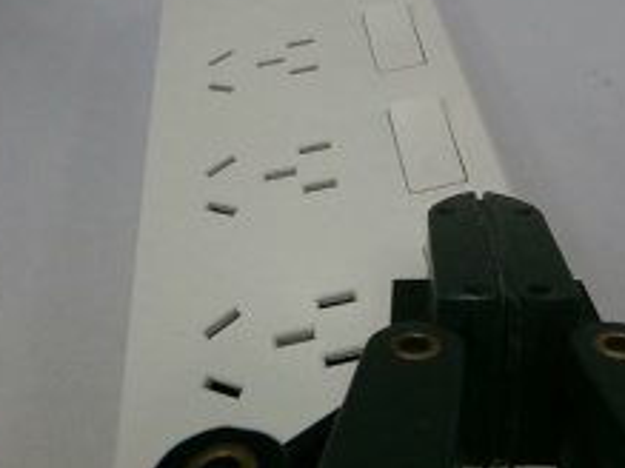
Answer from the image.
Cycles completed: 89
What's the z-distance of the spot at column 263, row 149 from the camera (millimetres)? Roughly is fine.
Somewhere near 156 millimeters.
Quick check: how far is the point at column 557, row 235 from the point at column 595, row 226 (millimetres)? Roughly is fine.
Somewhere around 10 millimeters.
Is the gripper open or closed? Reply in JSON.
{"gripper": "closed"}
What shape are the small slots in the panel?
Short, thin rectangles
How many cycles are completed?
89 cycles have been completed.
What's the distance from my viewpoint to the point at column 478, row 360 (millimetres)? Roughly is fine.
Maybe 76 millimeters.
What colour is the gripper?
Black
